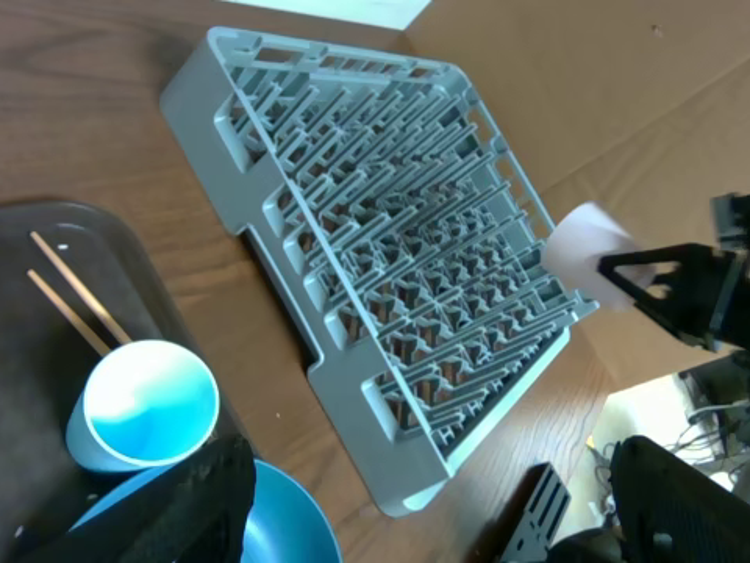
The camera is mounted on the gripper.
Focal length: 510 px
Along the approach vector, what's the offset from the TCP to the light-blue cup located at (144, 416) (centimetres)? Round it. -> 20 centimetres
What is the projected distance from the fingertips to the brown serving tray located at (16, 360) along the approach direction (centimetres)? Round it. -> 20 centimetres
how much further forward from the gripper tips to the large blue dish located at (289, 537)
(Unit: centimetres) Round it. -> 19 centimetres
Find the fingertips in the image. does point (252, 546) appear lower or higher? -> lower
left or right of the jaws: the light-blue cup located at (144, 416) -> left
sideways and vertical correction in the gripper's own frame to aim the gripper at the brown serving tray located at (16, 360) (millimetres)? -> 279 millimetres left and 121 millimetres down
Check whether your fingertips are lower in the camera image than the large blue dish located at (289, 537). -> no
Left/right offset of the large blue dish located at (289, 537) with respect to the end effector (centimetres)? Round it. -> 12 centimetres left
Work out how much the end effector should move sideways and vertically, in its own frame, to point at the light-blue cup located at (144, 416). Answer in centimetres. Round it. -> 20 centimetres left and 16 centimetres down
